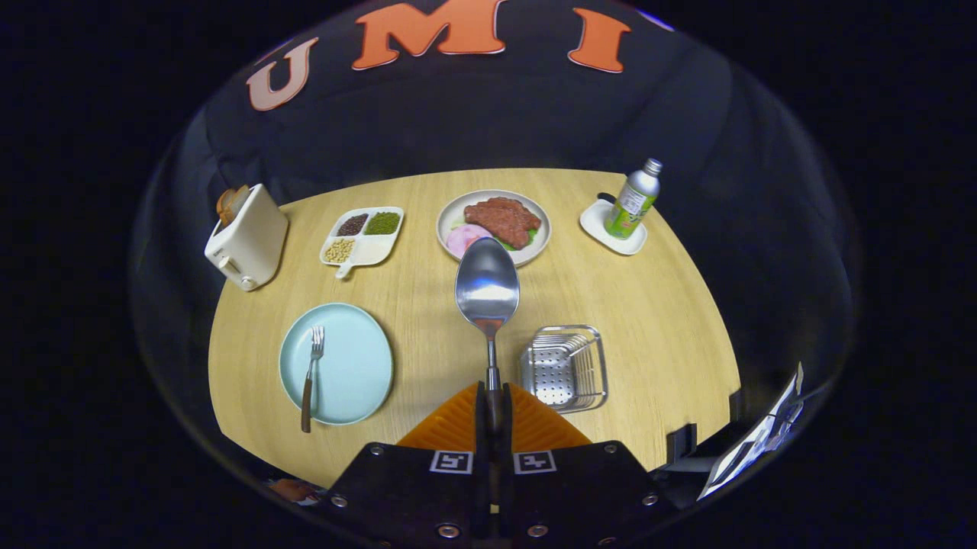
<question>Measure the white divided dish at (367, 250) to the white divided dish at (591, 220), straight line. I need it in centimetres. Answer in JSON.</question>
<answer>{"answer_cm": 44.9}</answer>
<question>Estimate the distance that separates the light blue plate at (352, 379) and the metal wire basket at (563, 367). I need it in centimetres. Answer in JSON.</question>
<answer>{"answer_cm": 30.0}</answer>
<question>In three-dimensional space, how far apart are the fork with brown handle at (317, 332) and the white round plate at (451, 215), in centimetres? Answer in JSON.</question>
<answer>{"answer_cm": 34.9}</answer>
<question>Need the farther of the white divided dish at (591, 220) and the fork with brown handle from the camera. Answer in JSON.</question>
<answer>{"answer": "white divided dish"}</answer>
